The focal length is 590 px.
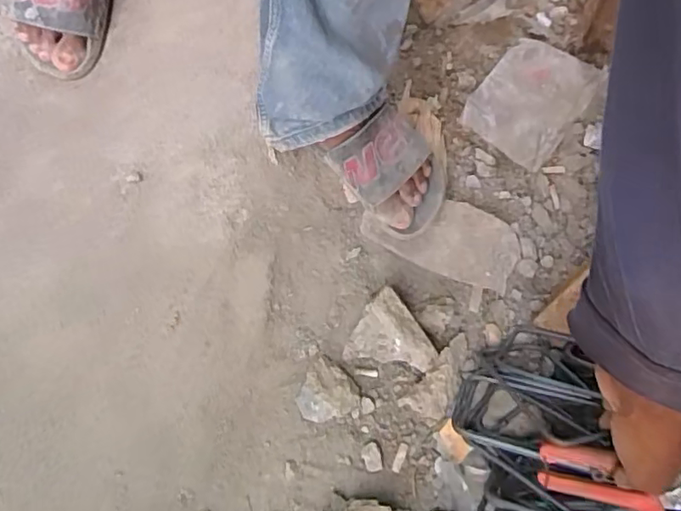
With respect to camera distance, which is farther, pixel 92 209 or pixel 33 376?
pixel 92 209

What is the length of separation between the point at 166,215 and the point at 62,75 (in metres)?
0.24

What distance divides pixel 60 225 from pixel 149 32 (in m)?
0.29

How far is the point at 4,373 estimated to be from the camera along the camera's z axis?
1.945 ft

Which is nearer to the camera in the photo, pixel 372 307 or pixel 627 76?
pixel 627 76

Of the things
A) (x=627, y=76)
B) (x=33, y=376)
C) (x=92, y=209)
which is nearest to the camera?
(x=627, y=76)

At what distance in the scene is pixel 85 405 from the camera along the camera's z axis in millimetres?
585

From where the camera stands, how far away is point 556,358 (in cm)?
61.8

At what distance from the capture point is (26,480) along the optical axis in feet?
1.84

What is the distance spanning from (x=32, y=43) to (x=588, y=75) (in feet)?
2.33

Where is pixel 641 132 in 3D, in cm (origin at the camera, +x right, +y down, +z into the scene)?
(11.9, -4.8, 23.1)

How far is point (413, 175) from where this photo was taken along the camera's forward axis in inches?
26.07

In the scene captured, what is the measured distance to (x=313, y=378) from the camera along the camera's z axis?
24.17 inches

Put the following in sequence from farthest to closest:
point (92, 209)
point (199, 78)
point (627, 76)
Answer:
point (199, 78)
point (92, 209)
point (627, 76)

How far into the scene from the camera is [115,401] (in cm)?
58.6

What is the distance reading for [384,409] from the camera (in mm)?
620

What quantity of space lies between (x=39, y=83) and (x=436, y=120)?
1.661 feet

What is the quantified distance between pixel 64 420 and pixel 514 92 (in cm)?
65.9

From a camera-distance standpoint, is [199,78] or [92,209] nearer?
[92,209]

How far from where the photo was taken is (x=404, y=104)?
0.75 m

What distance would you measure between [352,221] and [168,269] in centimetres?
22.0

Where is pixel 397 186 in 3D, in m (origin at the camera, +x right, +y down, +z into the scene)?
(0.063, -0.076, 0.646)

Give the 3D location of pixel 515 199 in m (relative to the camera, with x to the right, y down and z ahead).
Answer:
(0.215, -0.068, 0.719)
